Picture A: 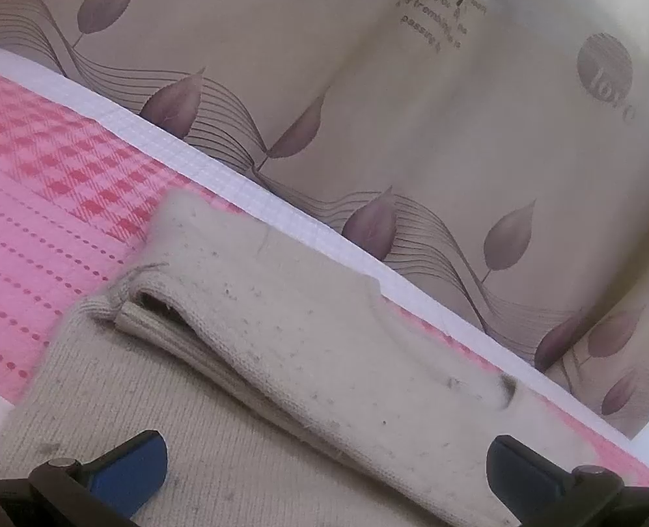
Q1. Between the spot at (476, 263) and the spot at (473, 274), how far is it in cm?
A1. 1.3 cm

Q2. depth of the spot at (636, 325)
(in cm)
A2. 49.3 cm

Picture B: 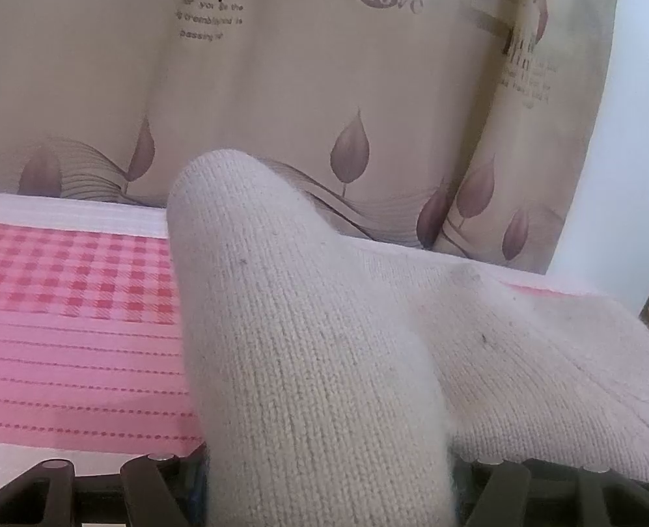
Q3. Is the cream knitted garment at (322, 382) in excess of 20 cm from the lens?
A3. no

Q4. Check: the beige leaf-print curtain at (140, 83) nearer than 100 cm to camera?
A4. yes

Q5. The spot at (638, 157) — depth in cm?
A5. 72.8 cm

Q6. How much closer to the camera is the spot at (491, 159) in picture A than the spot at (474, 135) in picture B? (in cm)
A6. 16.2 cm

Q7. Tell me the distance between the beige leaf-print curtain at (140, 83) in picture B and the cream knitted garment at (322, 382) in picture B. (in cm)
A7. 48.4 cm

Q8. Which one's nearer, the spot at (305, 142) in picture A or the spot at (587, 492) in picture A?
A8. the spot at (587, 492) in picture A

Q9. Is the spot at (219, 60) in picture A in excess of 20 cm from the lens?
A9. yes

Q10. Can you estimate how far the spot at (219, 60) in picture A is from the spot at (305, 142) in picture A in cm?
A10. 11.8 cm

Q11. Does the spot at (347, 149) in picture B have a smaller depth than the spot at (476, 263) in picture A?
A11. no

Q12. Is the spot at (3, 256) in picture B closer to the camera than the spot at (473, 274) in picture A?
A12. yes

